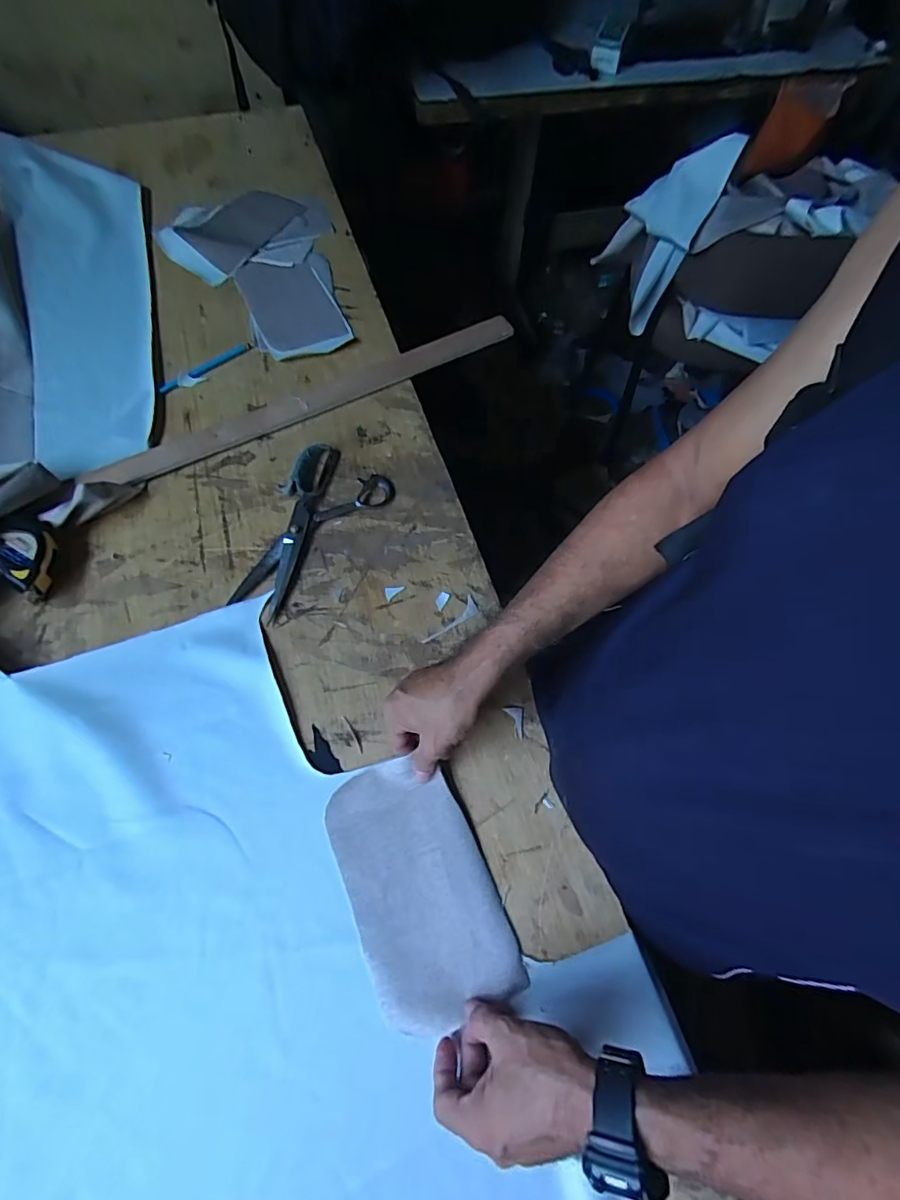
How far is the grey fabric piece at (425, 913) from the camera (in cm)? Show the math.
Edges: (356, 773), (461, 1023)
Real span parallel to the image plane ≈ 24.6 cm
Apparent span = √((461 − 356)² + (1023 − 773)²) = 271 px
Focal length ≈ 530 px
Depth = focal length × real span ÷ apparent span = 530 × 24.6 ÷ 271 = 48.1 cm
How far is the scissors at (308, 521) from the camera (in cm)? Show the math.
Edges: (320, 444), (228, 605)
Real span parallel to the image plane ≈ 22.2 cm
Apparent span = √((320 − 228)² + (605 − 444)²) = 185 px
Depth = focal length × real span ÷ apparent span = 530 × 22.2 ÷ 185 = 63.6 cm
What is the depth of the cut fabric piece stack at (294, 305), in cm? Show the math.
Edges: (257, 259), (292, 360)
Real span parallel to the image plane ≈ 16.3 cm
Apparent span = √((292 − 257)² + (360 − 259)²) = 107 px
Depth = focal length × real span ÷ apparent span = 530 × 16.3 ÷ 107 = 80.7 cm
